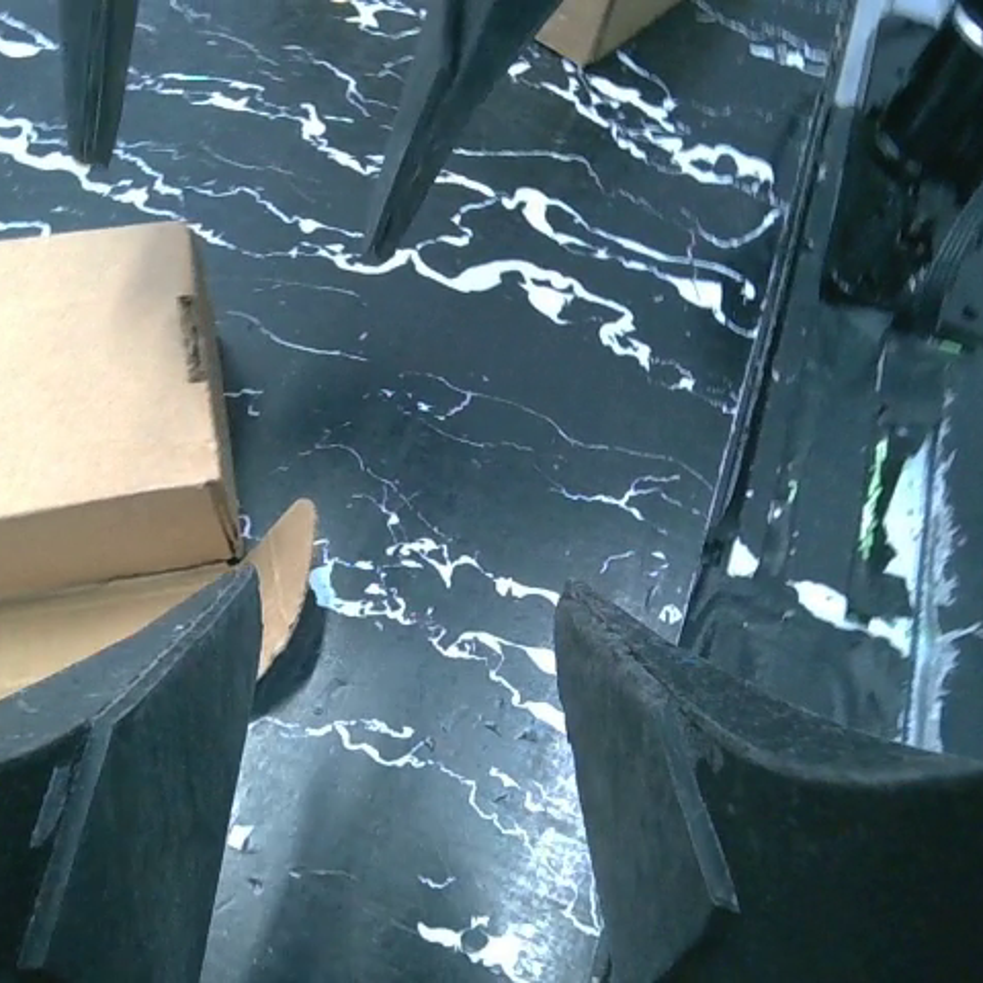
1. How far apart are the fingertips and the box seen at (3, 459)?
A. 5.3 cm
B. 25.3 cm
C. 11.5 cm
C.
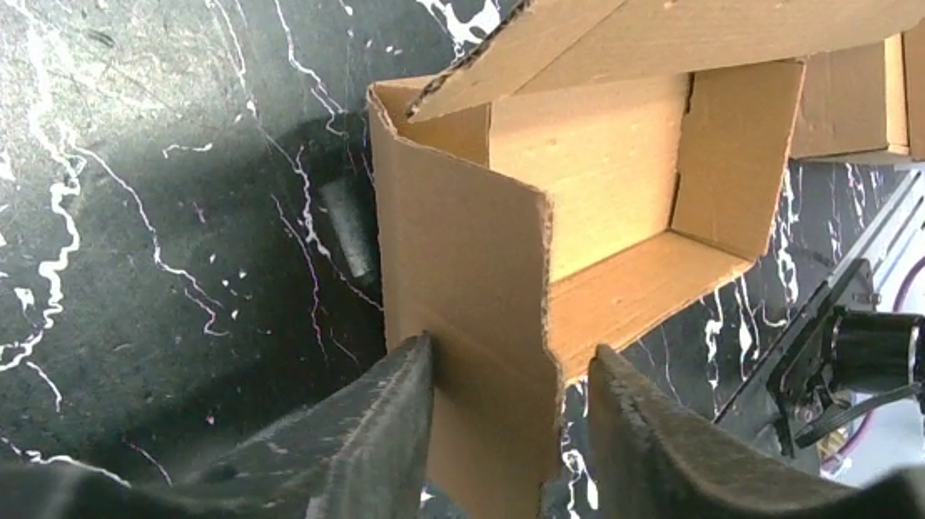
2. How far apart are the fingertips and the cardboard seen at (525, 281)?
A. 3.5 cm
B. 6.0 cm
A.
